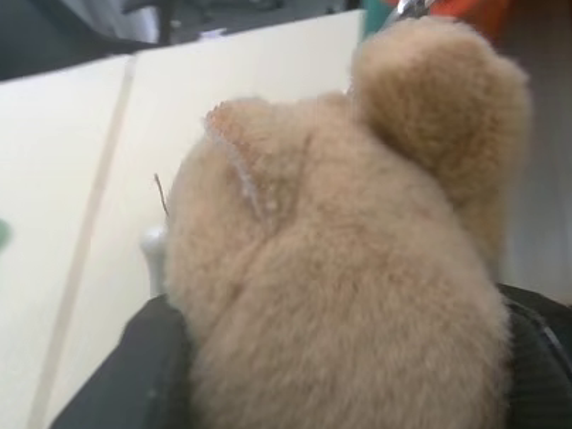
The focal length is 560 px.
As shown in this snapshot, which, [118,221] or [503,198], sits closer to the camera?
[503,198]

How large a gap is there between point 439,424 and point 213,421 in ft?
0.10

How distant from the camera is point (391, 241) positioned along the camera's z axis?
77 millimetres

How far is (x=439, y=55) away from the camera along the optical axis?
0.267 ft

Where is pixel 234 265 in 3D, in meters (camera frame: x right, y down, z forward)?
(-0.007, 0.007, 0.078)

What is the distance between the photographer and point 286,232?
0.08m

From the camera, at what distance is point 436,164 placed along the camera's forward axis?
8.6cm

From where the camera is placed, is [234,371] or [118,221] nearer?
[234,371]

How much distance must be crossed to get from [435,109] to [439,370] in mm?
37

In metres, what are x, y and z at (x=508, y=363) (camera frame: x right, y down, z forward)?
(0.031, 0.021, 0.077)

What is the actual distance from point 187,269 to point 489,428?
0.05 meters

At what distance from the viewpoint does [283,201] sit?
7.9 cm

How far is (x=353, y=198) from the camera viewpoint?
3.12 inches

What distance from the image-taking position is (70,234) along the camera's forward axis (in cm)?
40.0

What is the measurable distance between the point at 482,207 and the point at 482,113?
1.5 cm

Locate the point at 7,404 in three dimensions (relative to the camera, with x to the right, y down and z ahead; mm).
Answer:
(-157, 107, 300)

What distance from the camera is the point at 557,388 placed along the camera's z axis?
0.07m

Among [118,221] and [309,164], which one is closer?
[309,164]

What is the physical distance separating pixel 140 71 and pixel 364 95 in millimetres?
526

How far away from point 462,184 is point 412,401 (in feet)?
0.12

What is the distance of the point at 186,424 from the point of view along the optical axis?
7.2cm
